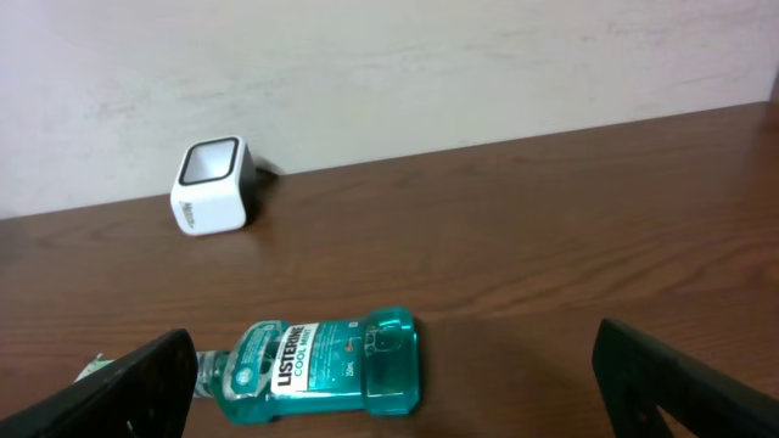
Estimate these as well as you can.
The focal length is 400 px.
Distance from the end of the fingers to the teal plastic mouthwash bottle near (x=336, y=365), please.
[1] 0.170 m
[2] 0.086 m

1

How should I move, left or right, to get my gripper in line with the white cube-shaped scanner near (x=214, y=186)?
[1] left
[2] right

1

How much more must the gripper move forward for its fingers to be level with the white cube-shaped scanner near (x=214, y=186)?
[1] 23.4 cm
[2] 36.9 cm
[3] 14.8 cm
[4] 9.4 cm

2

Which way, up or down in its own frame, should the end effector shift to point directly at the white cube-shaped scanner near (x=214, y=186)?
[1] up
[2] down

2

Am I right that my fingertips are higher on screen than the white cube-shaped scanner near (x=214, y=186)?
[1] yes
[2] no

2

